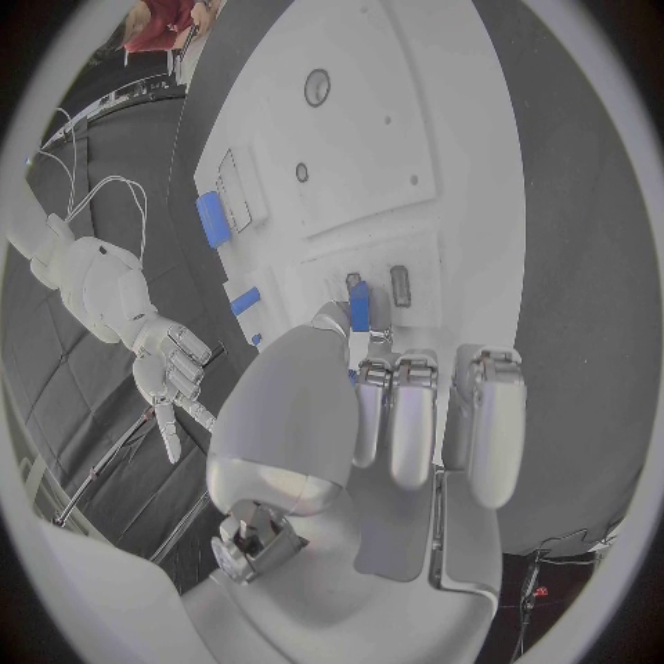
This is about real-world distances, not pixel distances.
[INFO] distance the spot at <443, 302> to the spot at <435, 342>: 1 inch.
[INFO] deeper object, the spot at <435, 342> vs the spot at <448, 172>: The spot at <435, 342>.
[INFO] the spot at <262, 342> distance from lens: 11 inches.
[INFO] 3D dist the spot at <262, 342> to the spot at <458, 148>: 12 inches.
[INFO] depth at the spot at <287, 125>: 4 inches.
